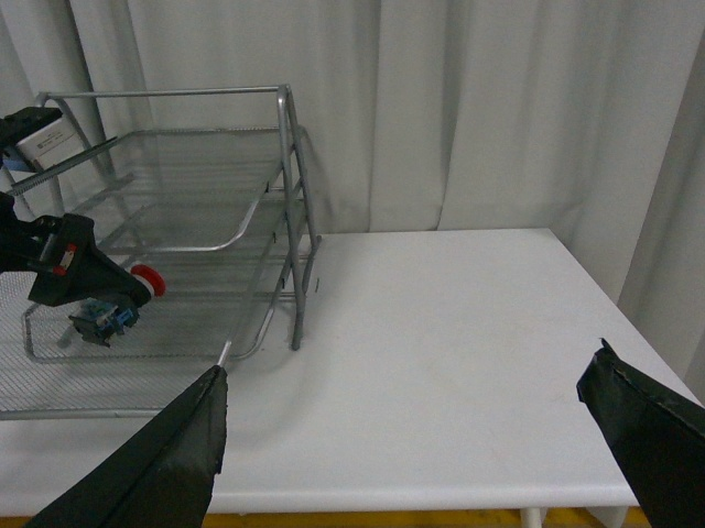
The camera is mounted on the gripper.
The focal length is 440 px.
camera to the surface at <386, 419> distance pls
Answer in centimetres.
41.4
Which one is closer up, the surface at <419, 443> or the surface at <191, 37>?
surface at <419, 443>
Give the 3D distance separating the surface at <419, 443> and the surface at <527, 86>. Answer in centimetres.
49.9
